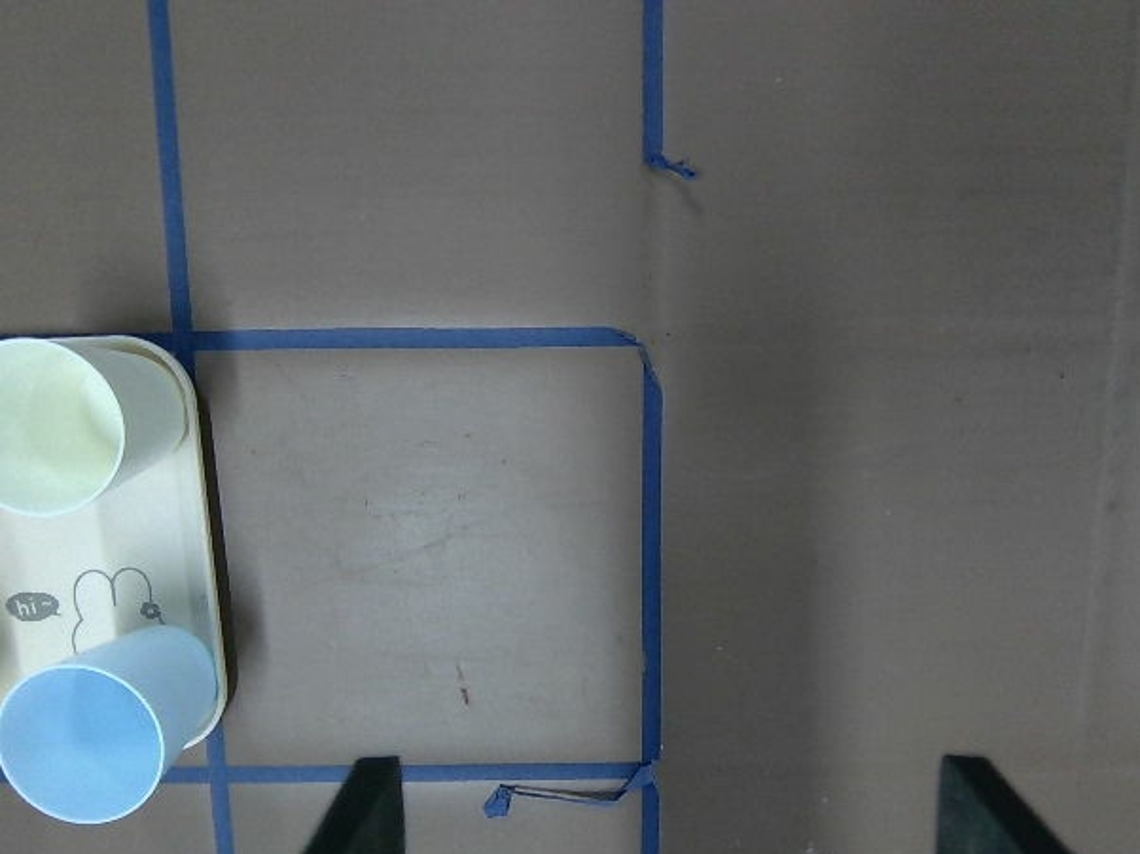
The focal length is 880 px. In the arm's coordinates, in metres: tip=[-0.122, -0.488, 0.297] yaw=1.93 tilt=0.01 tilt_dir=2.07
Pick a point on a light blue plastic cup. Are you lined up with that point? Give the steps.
Light blue plastic cup: pixel (95, 728)
Going straight down, the gripper lands at: (630, 502)
Gap right in the picture ≈ -0.278 m
Gap up in the picture ≈ -0.106 m
Picture right, in the arm's axes = (cos(yaw), sin(yaw)) = (cos(1.93), sin(1.93)) = (-0.352, 0.936)
Picture up, in the arm's axes = (-sin(yaw), cos(yaw)) = (-0.936, -0.352)
Move = gap right * picture right + gap up * picture up = -0.278 * (-0.352, 0.936) + (-0.106) * (-0.936, -0.352) = (0.197, -0.223) m
Goal = tip + move = (-0.122, -0.488) + (0.197, -0.223) = (0.075, -0.711) m
Distance to move = sqrt(0.197^2 + (-0.223)^2) = 0.298 m
Lined up (within 0.02 m)? 0.298 >= 0.02, so no
